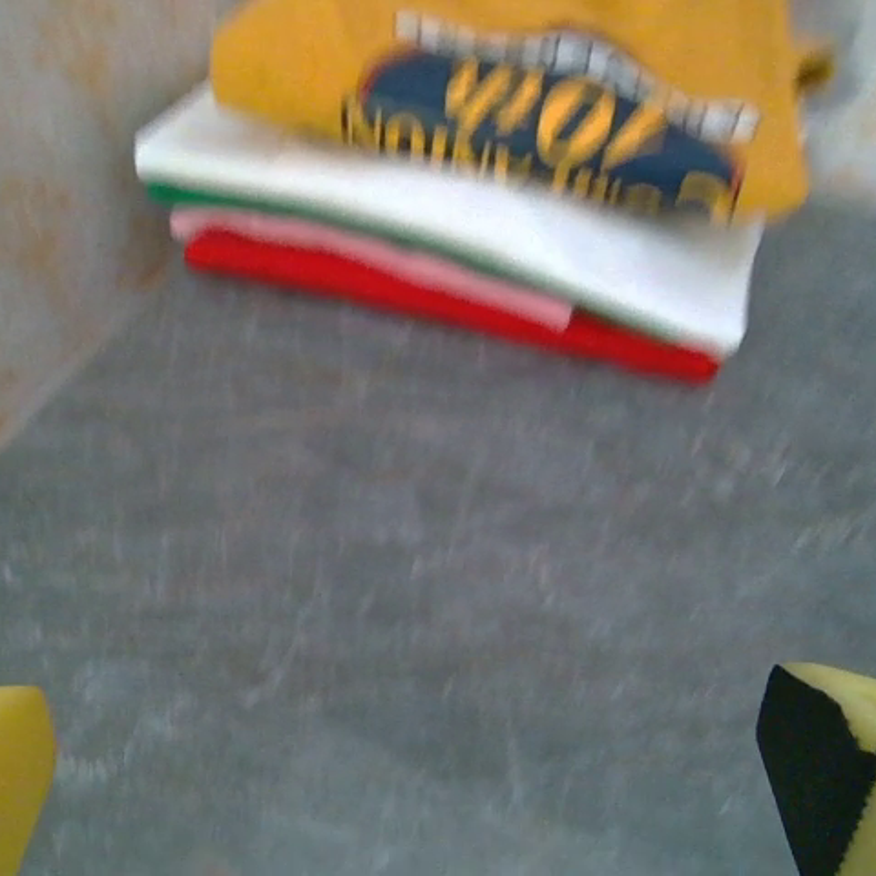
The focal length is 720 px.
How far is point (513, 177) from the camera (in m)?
0.306
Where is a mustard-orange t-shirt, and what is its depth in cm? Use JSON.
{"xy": [641, 104], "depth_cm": 29.3}
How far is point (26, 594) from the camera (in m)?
0.255
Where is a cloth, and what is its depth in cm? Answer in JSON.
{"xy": [218, 250], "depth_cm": 35.8}
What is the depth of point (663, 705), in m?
0.225
